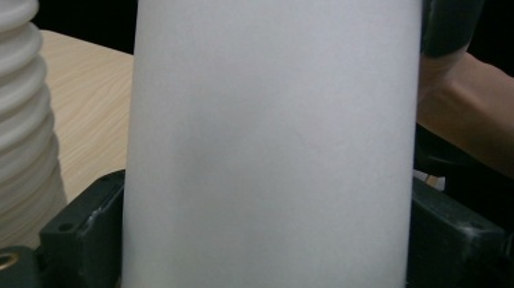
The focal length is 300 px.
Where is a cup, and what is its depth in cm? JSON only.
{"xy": [270, 138], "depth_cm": 5.4}
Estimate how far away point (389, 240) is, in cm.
6.2
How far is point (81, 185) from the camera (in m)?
0.27
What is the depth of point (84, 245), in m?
0.06
